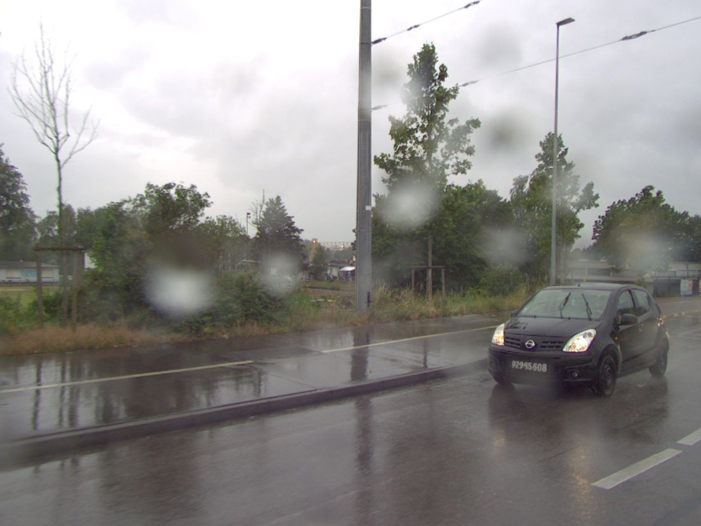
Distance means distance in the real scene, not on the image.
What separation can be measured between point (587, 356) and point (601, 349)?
0.25 metres

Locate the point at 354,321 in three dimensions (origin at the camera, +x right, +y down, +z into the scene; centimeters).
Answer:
(8, 143, 1404)

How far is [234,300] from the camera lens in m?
12.3

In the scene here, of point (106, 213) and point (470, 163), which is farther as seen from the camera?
point (470, 163)

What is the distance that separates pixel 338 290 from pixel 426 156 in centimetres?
673

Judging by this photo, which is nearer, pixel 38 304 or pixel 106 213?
pixel 106 213

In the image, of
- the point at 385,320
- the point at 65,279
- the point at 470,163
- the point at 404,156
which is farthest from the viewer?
the point at 470,163

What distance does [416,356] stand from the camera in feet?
32.0

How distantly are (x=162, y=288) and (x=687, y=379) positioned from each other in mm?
8843

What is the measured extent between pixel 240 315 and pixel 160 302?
6.28 ft

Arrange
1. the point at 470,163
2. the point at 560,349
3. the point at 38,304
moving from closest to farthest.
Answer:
the point at 560,349 → the point at 38,304 → the point at 470,163

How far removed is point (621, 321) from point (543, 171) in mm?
22931

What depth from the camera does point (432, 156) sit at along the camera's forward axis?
62.0 feet

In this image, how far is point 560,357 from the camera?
7.35 m

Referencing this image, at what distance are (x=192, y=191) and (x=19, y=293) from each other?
3708mm

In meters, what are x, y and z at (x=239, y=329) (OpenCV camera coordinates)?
(-2.29, 1.32, 11.15)

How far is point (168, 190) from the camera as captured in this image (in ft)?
35.9

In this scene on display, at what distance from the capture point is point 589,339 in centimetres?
738

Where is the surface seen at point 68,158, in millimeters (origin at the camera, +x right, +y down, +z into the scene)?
(-5019, -1777, 9517)

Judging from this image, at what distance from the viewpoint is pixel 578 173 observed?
27.5 m

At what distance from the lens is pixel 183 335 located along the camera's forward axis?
10.5 m

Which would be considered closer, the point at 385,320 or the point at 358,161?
the point at 385,320

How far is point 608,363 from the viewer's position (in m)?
7.23
